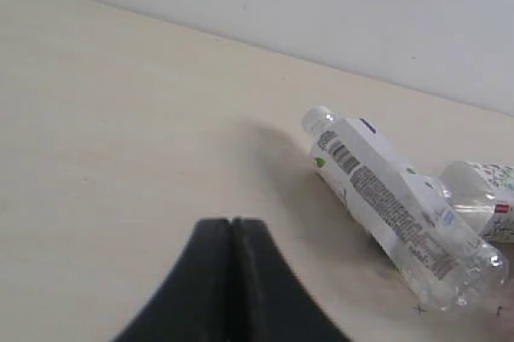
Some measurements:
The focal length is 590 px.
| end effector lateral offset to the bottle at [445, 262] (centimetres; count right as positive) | 14.5 |
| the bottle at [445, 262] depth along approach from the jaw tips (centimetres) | 24.4 |
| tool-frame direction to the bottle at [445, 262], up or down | down |
